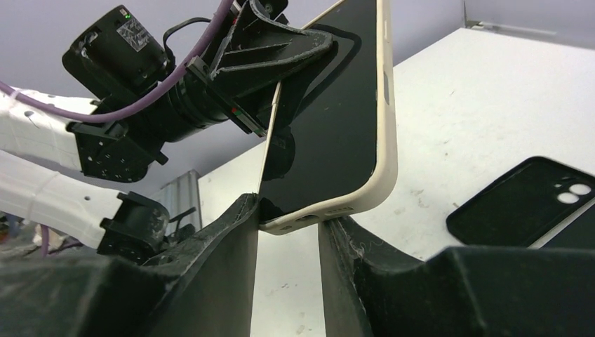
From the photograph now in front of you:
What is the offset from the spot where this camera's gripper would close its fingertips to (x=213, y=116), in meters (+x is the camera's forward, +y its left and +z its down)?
(0.110, 0.066, -0.062)

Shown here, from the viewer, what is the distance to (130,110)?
261 millimetres

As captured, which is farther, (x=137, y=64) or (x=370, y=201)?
(x=137, y=64)

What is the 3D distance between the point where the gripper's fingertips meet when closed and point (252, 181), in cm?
45.3

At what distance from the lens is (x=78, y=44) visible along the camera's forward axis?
236 millimetres

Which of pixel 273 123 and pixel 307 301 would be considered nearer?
pixel 273 123

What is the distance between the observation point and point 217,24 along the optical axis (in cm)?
22.0

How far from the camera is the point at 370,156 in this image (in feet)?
0.35

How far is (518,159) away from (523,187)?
5.2cm

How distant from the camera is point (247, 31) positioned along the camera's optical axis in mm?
229

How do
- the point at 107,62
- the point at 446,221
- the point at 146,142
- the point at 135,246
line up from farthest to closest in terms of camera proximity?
1. the point at 135,246
2. the point at 446,221
3. the point at 146,142
4. the point at 107,62

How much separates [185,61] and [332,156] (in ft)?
0.50

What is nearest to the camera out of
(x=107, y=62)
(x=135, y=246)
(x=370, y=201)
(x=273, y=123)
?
(x=370, y=201)

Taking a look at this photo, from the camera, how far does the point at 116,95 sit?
0.854ft

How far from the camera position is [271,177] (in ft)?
0.49

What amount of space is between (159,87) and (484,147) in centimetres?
41.8

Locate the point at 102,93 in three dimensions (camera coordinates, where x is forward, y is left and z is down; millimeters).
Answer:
(264, 169, -66)

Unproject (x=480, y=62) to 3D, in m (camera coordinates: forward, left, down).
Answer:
(0.573, -0.353, -0.200)

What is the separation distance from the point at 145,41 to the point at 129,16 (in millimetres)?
21

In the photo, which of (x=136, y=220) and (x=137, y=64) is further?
(x=136, y=220)

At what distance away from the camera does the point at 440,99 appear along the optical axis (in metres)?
0.54

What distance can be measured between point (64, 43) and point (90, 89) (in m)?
0.37

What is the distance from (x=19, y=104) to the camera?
28.7 cm

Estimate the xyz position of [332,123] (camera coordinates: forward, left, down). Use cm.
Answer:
(13.6, -1.7, -2.0)

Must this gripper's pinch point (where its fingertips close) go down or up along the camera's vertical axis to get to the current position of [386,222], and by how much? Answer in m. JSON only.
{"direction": "down", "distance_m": 0.053}

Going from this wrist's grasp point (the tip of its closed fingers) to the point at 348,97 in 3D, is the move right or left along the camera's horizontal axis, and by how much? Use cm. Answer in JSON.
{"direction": "right", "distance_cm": 2.7}

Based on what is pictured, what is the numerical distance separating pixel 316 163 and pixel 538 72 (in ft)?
1.81
